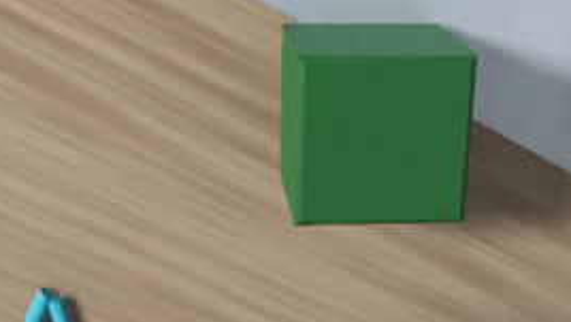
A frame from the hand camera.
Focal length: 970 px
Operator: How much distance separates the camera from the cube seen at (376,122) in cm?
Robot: ~17.2 cm
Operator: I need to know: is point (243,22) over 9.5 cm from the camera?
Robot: yes
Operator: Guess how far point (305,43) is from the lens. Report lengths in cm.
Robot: ~17.8 cm
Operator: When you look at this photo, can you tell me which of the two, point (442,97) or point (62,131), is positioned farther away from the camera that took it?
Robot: point (62,131)
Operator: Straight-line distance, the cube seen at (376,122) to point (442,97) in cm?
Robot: ~1.2 cm
